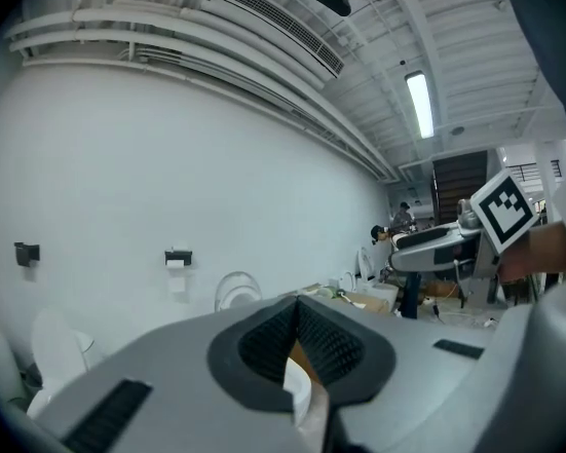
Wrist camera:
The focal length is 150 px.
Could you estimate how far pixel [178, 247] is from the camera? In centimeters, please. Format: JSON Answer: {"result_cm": 88.7}
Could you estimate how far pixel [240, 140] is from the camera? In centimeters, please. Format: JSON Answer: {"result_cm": 125.4}
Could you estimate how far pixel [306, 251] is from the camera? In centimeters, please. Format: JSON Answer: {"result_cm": 163.6}
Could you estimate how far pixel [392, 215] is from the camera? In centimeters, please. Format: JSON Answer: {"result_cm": 381.4}
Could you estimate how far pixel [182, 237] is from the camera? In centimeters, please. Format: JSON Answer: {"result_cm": 95.2}
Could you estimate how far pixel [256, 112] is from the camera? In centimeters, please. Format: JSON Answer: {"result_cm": 136.3}
